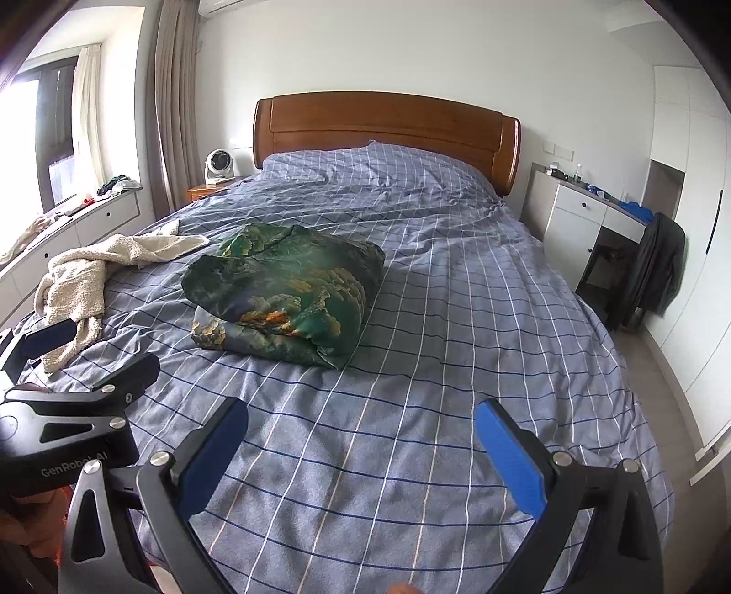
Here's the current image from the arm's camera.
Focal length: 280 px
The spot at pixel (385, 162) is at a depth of one thousand three hundred fifty-nine millimetres.
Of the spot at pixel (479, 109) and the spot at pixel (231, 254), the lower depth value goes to the spot at pixel (231, 254).
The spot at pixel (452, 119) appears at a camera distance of one thousand three hundred eighty-seven millimetres.
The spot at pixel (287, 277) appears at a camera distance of three hundred eighty millimetres.
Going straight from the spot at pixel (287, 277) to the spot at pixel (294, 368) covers one hundred twenty-seven millimetres.
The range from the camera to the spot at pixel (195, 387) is three hundred forty-seven millimetres.
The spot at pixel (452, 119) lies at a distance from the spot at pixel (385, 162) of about six hundred three millimetres.
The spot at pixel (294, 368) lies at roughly three hundred eighty-eight millimetres from the camera.
